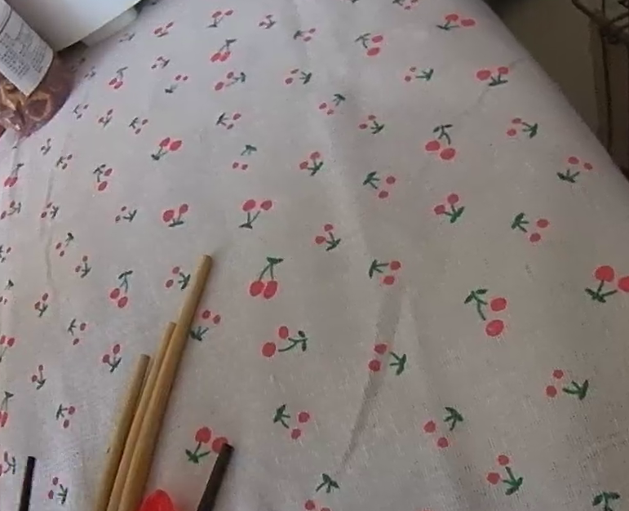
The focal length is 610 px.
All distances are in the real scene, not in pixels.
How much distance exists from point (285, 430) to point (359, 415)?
0.090 ft

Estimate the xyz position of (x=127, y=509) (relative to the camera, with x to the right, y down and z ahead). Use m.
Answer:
(-0.073, 0.091, 0.207)

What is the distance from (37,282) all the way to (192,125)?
0.11 m

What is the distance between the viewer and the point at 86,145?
33.3 cm

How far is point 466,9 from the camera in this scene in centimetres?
27.6

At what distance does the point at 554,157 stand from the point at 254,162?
129 mm

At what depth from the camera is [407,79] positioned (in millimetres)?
262

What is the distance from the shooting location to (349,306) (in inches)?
8.51

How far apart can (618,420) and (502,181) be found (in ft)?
0.32

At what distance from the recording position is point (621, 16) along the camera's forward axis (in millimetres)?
362

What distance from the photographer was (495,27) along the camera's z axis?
267mm

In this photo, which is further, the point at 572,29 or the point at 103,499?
the point at 572,29

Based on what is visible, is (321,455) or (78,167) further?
(78,167)

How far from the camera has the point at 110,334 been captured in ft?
0.85

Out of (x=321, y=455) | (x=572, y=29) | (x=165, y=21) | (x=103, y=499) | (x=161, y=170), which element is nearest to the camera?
(x=321, y=455)

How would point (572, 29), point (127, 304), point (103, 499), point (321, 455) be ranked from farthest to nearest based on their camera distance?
point (572, 29) → point (127, 304) → point (103, 499) → point (321, 455)

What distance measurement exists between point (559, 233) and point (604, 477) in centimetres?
8.4

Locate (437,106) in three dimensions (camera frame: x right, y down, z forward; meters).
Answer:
(0.049, -0.064, 0.248)

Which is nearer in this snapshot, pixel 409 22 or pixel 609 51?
pixel 409 22

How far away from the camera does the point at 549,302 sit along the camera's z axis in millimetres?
185

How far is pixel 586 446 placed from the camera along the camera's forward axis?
158 millimetres

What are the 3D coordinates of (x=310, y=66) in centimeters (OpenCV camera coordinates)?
(-0.4, -9.3, 29.1)

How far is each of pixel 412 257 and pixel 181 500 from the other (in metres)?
0.12
